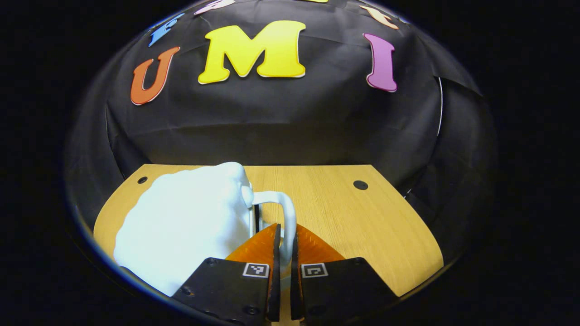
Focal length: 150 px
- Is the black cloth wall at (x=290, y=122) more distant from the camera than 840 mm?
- no
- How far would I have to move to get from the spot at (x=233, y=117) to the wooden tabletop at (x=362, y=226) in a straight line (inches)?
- 19.5 in
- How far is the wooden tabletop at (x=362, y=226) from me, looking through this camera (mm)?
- 279 mm
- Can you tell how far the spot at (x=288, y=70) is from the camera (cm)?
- 34.5 cm
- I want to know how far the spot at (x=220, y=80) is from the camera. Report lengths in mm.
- 333 mm
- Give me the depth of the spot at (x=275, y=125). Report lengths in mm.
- 434 mm
